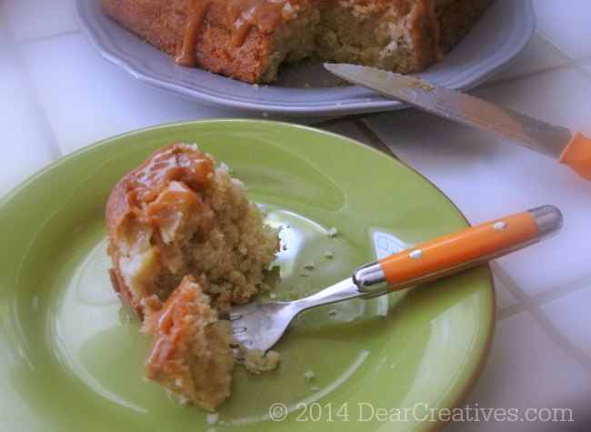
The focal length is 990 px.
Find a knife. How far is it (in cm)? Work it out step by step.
Location: (475, 114)
Edge pixels: (325, 63), (590, 155)
Size in pixels = sqrt((590 - 325)**2 + (155 - 63)**2) = 281 px
Actual size ~ 15.1 cm
Depth = focal length * actual size / size in pixels = 990 * 15.1 / 281 = 53.2 cm
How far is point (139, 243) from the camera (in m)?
0.433
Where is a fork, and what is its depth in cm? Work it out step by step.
Location: (402, 271)
Edge pixels: (233, 331), (560, 214)
Size in pixels = sqrt((560 - 233)**2 + (331 - 214)**2) = 347 px
Actual size ~ 14.8 cm
Depth = focal length * actual size / size in pixels = 990 * 14.8 / 347 = 42.2 cm
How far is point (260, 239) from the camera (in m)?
0.468
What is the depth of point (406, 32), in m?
0.594
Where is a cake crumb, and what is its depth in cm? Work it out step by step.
Location: (259, 360)
Edge pixels: (243, 358), (278, 361)
Size in pixels = sqrt((278 - 243)**2 + (361 - 358)**2) = 35 px
Actual size ~ 1.5 cm
Depth = focal length * actual size / size in pixels = 990 * 1.5 / 35 = 42.4 cm
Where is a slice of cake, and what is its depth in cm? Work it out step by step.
Location: (188, 267)
Edge pixels: (172, 144), (208, 409)
Size in pixels = sqrt((208 - 172)**2 + (409 - 144)**2) = 267 px
Actual size ~ 11.7 cm
Depth = focal length * actual size / size in pixels = 990 * 11.7 / 267 = 43.4 cm
